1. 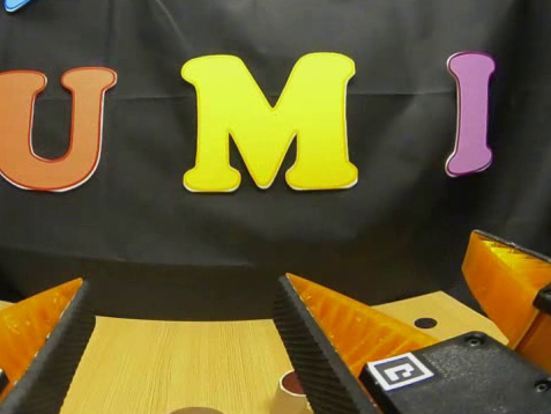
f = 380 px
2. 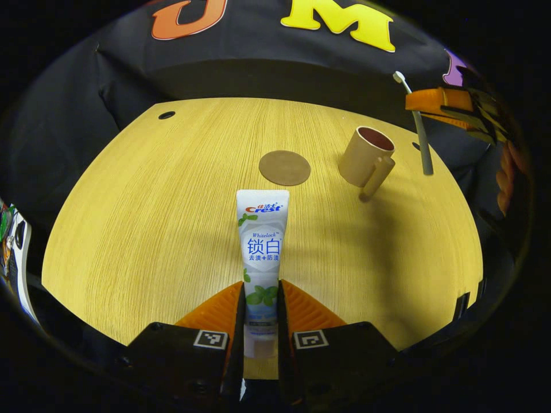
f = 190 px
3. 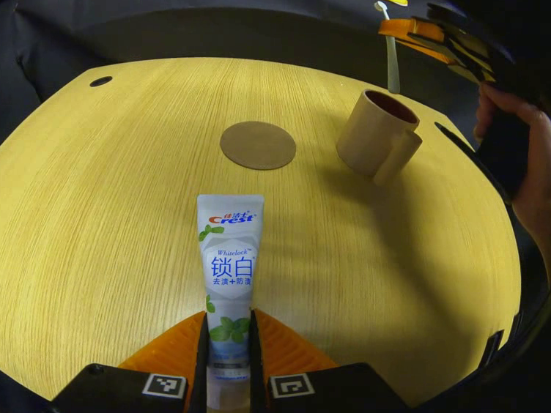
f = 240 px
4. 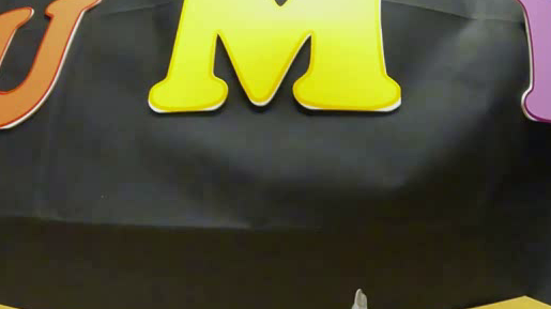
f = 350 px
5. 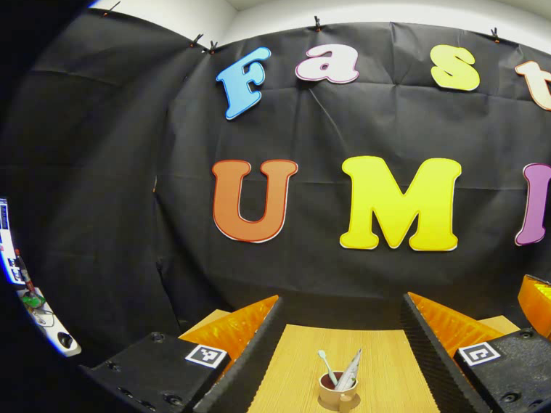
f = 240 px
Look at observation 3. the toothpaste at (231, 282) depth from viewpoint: 11.4 cm
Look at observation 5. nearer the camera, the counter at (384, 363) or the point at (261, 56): the counter at (384, 363)
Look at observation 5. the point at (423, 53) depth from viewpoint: 53.9 cm
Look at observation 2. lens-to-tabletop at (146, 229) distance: 21.4 cm
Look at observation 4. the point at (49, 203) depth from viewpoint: 43.0 cm
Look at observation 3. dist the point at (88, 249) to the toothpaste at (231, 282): 14.8 cm
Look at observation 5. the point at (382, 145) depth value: 59.6 cm
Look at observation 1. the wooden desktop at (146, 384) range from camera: 51.7 cm
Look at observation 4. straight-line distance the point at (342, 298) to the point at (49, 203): 47.4 cm
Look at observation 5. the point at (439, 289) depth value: 53.1 cm
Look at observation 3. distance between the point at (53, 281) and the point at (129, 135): 21.8 cm
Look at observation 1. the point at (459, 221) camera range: 83.7 cm
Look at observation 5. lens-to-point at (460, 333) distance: 6.7 cm
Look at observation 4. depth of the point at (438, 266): 46.4 cm
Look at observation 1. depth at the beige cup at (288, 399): 43.9 cm
